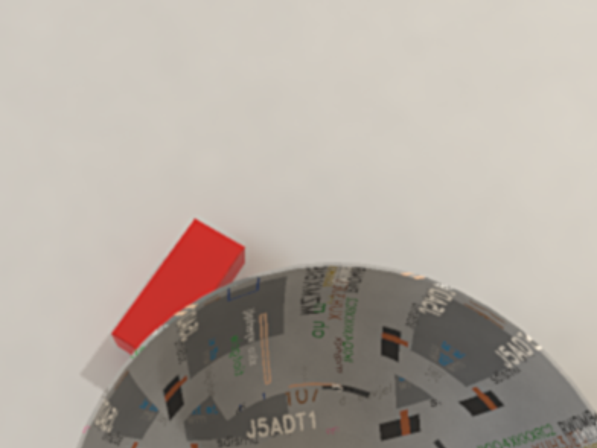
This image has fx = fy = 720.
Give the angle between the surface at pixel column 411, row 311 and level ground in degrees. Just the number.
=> 82
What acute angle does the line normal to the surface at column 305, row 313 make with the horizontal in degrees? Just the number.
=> 16
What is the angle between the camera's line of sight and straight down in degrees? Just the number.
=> 26
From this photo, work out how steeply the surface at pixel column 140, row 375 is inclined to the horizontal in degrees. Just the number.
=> 85
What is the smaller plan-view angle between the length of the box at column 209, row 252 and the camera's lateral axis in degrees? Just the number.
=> 60
